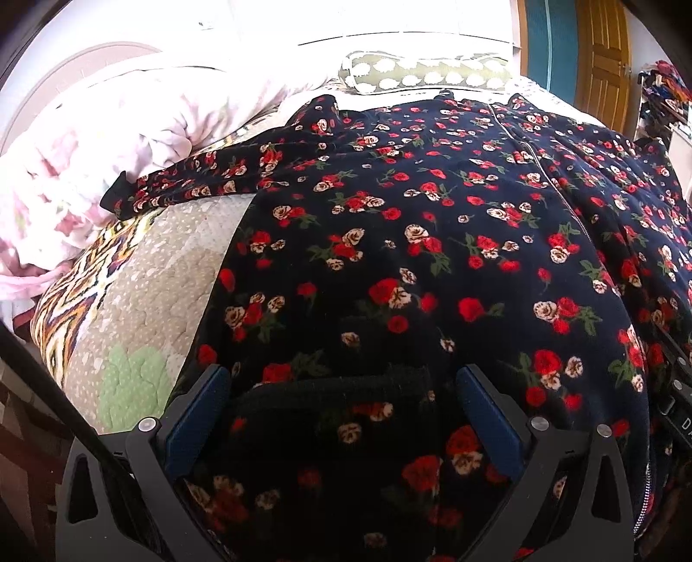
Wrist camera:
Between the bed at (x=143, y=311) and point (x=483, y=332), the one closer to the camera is point (x=483, y=332).
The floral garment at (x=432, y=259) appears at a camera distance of 145 mm.
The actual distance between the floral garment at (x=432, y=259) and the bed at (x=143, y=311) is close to 206 mm.
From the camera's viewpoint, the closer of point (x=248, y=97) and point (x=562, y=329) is point (x=562, y=329).
